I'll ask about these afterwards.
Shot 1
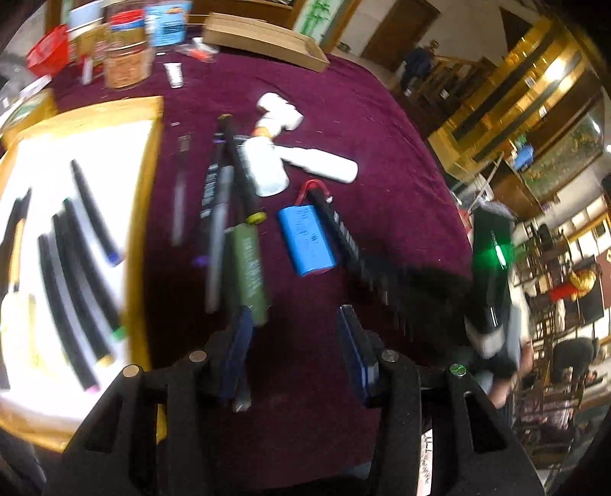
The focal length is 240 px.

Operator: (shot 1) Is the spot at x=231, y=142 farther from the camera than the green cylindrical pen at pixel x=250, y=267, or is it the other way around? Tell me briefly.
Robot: The spot at x=231, y=142, I'd say.
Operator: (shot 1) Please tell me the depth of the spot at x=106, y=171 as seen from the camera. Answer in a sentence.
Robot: I'd estimate 17.2 cm.
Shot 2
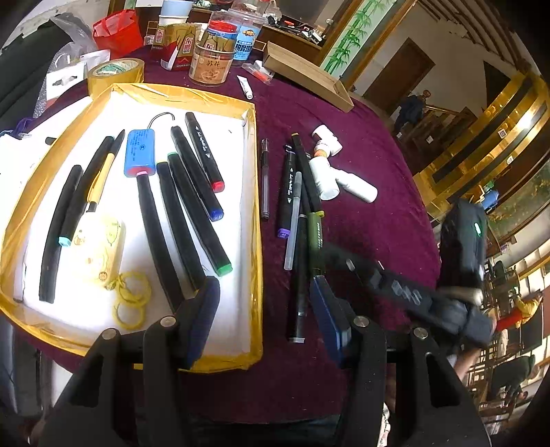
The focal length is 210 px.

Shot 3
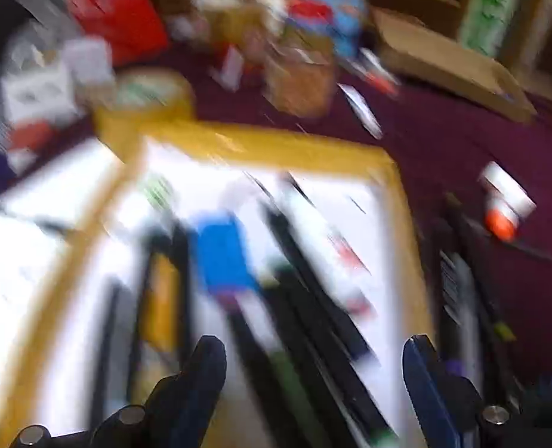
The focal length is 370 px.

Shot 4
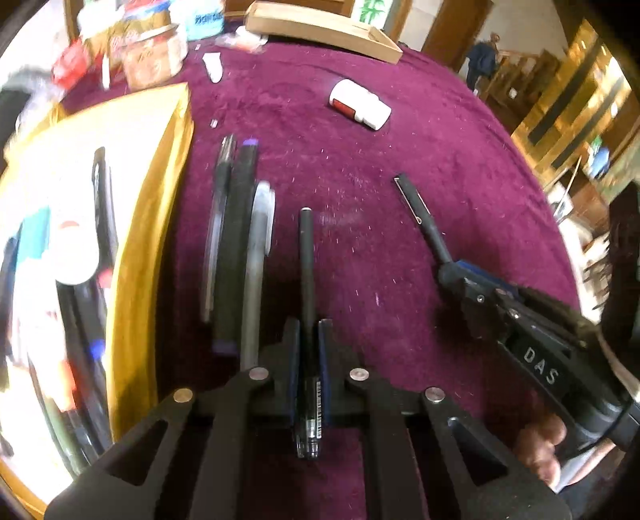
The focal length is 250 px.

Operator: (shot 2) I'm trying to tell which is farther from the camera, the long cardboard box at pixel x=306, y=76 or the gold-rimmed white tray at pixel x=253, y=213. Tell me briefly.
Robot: Farther: the long cardboard box
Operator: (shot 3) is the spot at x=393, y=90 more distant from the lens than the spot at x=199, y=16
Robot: Yes.
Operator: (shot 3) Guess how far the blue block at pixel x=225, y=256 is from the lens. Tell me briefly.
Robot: 24.7 cm or so.
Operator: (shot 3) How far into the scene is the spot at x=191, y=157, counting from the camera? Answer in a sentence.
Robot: That's 32.8 cm.
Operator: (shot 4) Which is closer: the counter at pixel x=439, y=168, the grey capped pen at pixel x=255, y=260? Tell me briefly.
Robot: The grey capped pen, it seems.
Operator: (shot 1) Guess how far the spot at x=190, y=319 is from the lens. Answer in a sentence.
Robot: I'd estimate 16.3 cm.
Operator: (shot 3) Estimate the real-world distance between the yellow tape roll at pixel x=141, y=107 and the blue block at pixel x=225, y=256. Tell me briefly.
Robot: Best guess: 18.9 cm.
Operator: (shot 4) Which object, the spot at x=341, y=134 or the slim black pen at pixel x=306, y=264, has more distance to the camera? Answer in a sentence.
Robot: I'd go with the spot at x=341, y=134.
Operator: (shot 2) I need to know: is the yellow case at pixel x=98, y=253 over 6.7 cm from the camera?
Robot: Yes.
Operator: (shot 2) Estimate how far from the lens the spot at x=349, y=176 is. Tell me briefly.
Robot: Approximately 31.4 cm.
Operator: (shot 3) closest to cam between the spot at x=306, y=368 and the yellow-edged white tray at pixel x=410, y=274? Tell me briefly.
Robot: Should be the spot at x=306, y=368.
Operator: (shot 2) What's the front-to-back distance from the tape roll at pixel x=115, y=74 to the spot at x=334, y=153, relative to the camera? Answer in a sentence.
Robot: The spot at x=334, y=153 is 16.3 cm farther back.
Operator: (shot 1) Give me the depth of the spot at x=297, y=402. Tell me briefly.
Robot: Maybe 16.3 cm.
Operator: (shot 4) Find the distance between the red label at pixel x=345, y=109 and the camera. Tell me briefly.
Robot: 21.3 cm, roughly.
